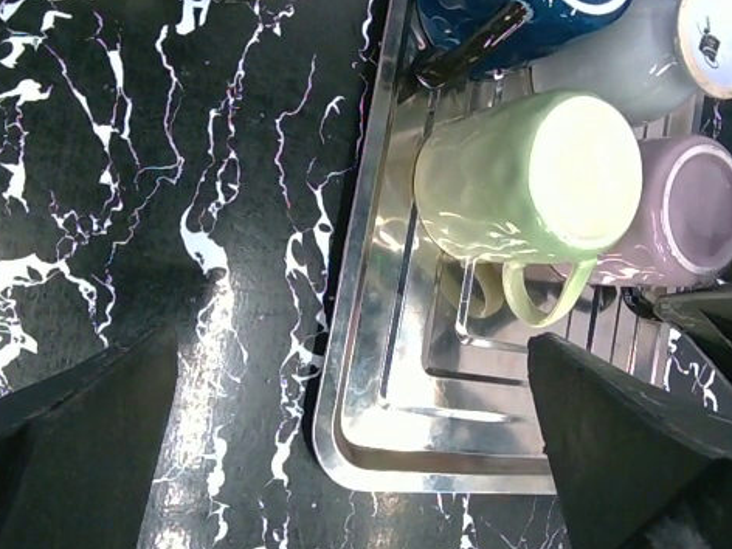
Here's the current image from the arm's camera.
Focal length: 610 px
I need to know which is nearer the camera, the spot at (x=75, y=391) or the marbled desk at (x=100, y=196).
the spot at (x=75, y=391)

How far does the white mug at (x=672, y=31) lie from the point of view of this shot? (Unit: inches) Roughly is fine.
12 inches

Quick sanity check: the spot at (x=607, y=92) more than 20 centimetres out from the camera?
yes

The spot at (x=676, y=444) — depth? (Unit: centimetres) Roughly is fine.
8 centimetres

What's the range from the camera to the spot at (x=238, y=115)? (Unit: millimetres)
297 millimetres

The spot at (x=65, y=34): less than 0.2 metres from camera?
no

